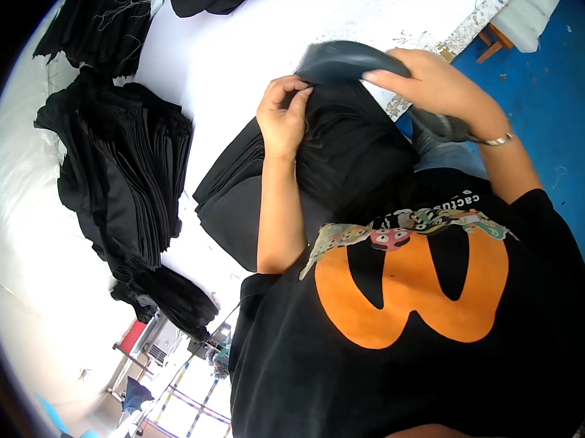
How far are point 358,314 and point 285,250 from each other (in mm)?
194

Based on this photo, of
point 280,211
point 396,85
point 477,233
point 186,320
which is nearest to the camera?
point 477,233

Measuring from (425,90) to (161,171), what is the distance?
0.554 m

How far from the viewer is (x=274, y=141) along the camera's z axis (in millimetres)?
307

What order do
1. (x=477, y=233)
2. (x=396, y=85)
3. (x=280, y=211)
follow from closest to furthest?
1. (x=477, y=233)
2. (x=396, y=85)
3. (x=280, y=211)

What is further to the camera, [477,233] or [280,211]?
[280,211]

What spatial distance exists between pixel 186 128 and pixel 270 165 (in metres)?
0.289

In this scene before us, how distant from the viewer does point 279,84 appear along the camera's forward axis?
26.8 cm

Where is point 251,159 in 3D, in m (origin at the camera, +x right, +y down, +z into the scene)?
(-0.078, -0.110, 0.405)

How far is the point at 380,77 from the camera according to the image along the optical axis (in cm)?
19.4

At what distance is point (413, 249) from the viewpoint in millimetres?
144

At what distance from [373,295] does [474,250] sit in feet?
0.261

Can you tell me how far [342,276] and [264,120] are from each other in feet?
0.782

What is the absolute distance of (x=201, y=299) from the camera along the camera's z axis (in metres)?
1.133

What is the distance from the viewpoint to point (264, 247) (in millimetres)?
350

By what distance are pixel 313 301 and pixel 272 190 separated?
0.199 meters

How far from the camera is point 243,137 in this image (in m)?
0.402

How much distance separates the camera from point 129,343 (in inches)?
111.54

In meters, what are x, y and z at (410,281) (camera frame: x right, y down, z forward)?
(0.079, 0.043, 0.132)

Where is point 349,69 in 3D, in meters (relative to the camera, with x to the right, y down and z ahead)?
(0.063, -0.185, 0.225)

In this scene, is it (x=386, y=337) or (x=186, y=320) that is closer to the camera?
(x=386, y=337)

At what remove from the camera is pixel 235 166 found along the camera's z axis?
0.431 meters
